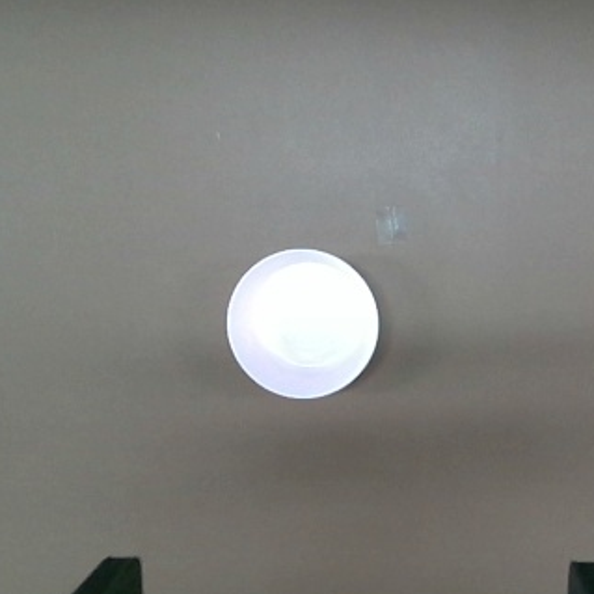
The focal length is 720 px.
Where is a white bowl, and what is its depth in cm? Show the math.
Pixel: (300, 308)
Edges: (228, 324), (377, 324)
Size in pixels = 377 - 228 = 149 px
Physical size ≈ 12.1 cm
Depth = focal length · physical size / size in pixels = 720 · 12.1 / 149 = 58.5 cm
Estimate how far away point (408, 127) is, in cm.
59.4
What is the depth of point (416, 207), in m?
0.601
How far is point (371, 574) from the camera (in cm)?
63.1
